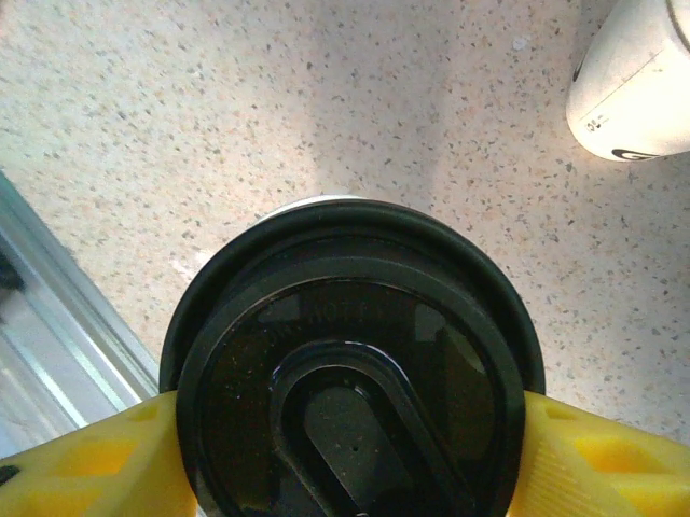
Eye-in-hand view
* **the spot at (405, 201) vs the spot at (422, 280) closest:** The spot at (422, 280).
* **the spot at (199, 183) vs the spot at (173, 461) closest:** The spot at (173, 461).
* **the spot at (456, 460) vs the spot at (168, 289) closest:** The spot at (456, 460).
